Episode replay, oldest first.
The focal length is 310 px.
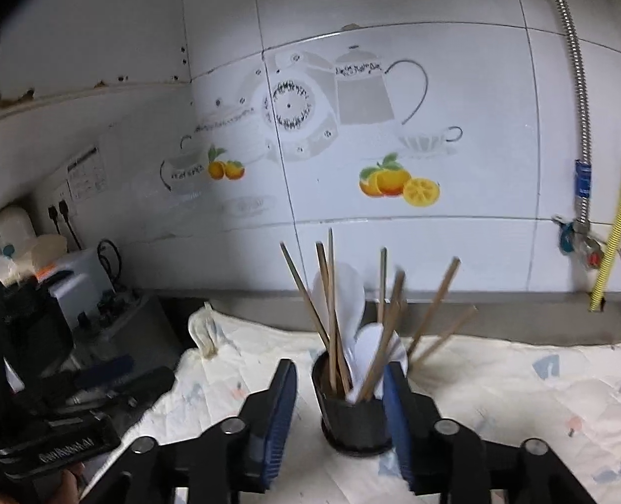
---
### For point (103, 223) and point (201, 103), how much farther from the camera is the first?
188 millimeters

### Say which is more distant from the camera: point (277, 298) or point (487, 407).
point (277, 298)

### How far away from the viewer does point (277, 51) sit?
334 millimeters

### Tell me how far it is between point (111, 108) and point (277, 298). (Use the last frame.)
399 millimeters

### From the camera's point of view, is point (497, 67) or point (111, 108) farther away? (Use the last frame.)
point (111, 108)

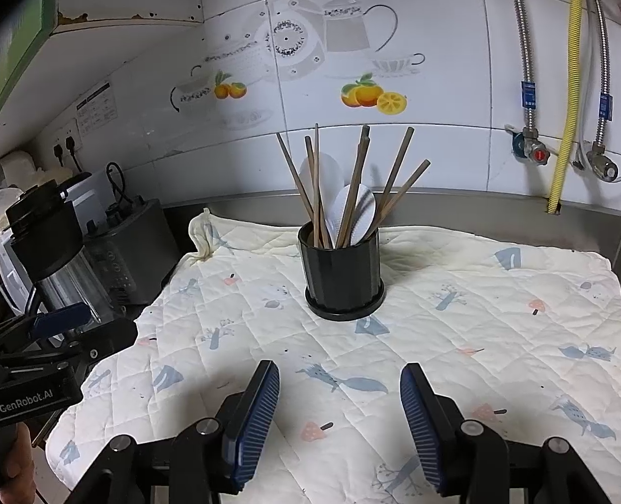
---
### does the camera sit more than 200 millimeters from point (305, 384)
yes

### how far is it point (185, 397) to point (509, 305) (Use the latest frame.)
452 millimeters

